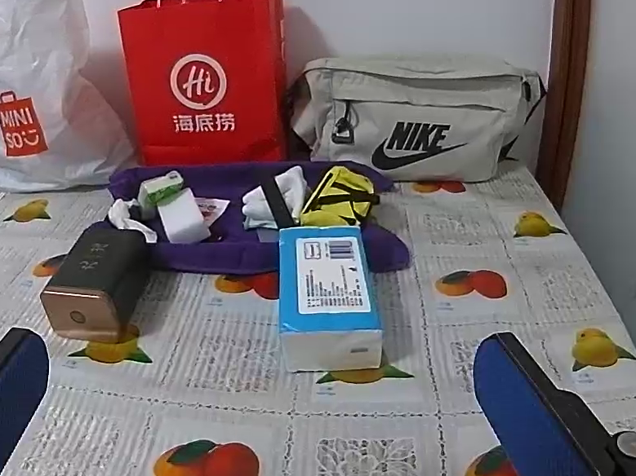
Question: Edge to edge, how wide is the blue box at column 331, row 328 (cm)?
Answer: 8.8 centimeters.

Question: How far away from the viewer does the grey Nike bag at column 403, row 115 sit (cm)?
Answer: 70.5 centimeters.

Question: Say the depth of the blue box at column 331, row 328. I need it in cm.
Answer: 41.7 centimeters.

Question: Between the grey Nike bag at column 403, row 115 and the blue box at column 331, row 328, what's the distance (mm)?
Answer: 395 millimeters.

